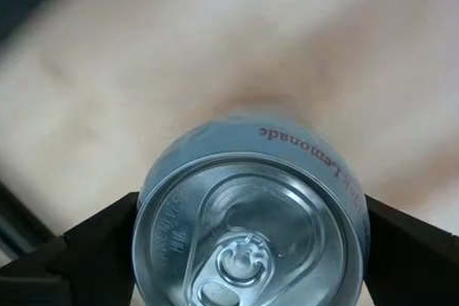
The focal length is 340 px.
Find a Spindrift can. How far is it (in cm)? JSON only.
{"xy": [251, 236], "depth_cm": 7.9}
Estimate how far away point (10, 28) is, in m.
0.169
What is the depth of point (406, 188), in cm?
19.6
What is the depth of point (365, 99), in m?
0.183
